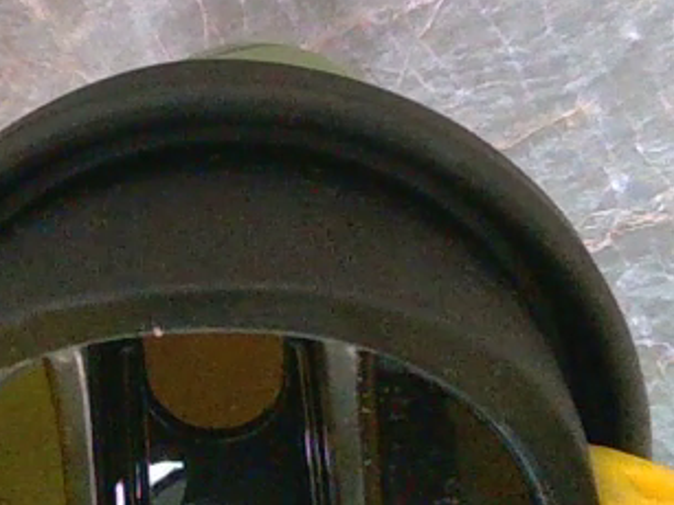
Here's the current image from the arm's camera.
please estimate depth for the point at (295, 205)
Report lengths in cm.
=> 7.9 centimetres.
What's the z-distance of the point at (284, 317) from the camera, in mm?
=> 68 millimetres.
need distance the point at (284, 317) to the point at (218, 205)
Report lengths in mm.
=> 14 millimetres.
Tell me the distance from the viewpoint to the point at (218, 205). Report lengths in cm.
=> 7.7 centimetres.
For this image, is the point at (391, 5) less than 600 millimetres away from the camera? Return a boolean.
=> True
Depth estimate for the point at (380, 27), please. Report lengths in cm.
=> 23.8 centimetres.
